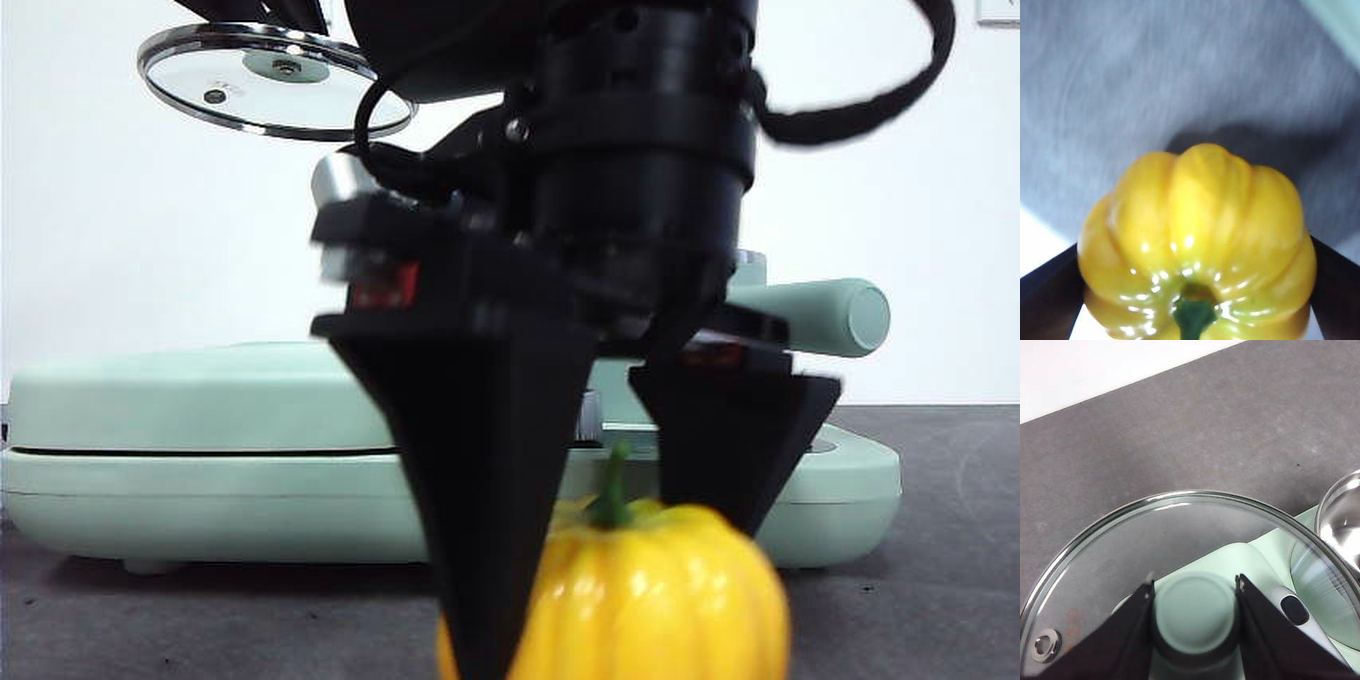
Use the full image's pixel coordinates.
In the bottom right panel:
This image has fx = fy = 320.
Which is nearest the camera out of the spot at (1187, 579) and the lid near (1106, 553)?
the spot at (1187, 579)

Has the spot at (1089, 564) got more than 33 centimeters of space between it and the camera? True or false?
false

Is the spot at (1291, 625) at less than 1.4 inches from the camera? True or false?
false

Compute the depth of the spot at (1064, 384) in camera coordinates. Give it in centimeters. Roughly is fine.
about 50 centimeters

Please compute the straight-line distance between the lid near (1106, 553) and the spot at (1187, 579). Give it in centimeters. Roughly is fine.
about 8 centimeters

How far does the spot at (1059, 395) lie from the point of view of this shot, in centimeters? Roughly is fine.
about 51 centimeters

